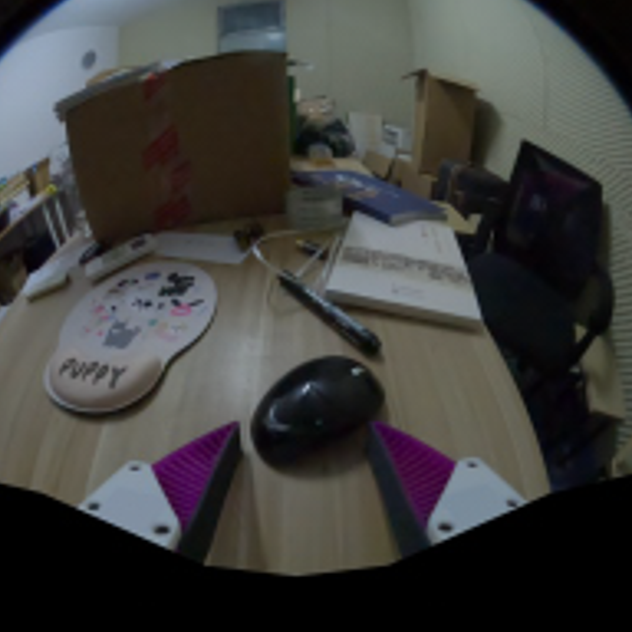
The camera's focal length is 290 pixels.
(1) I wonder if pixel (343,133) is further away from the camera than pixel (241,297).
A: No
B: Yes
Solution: B: Yes
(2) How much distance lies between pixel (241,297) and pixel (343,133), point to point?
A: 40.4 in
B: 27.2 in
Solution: A: 40.4 in
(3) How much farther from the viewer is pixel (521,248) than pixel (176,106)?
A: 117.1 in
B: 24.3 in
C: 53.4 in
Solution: B: 24.3 in
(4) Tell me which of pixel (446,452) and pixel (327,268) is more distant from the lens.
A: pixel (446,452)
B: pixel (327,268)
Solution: B: pixel (327,268)
